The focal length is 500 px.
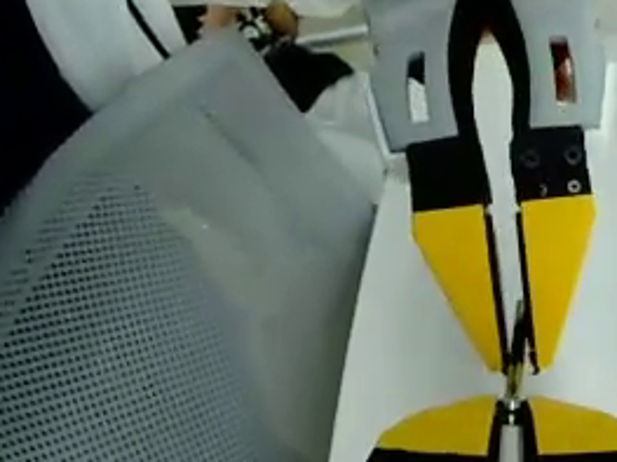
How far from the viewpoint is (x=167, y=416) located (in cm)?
22.0

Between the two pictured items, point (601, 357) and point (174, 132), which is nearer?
point (601, 357)

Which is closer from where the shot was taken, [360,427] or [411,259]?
[360,427]

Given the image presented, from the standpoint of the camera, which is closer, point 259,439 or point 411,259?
point 259,439

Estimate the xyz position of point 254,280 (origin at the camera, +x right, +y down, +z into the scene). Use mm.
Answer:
(-31, 28, 283)

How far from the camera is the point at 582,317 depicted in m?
0.232

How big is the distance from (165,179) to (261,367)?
0.109 meters

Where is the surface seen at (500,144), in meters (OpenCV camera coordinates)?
(0.149, -0.068, 0.366)

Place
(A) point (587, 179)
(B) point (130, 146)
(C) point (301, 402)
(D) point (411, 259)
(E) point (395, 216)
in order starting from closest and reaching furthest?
(A) point (587, 179)
(B) point (130, 146)
(C) point (301, 402)
(D) point (411, 259)
(E) point (395, 216)

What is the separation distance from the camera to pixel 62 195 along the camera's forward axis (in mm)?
218

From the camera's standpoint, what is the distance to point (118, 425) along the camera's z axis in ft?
0.662

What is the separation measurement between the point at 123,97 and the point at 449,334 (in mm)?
216

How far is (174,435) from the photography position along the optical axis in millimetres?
218

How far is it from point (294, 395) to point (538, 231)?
191 mm

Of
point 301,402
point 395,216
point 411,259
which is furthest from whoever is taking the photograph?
point 395,216

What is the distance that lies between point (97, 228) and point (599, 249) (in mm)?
275

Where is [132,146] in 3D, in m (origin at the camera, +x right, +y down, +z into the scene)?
(-0.094, -0.040, 0.247)

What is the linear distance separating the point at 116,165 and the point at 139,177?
0.046 ft

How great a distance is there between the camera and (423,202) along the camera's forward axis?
0.137 metres

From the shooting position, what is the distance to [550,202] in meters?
0.121

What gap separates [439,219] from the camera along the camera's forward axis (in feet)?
0.438

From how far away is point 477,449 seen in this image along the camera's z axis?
8.6 centimetres

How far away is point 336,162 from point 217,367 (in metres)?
0.175
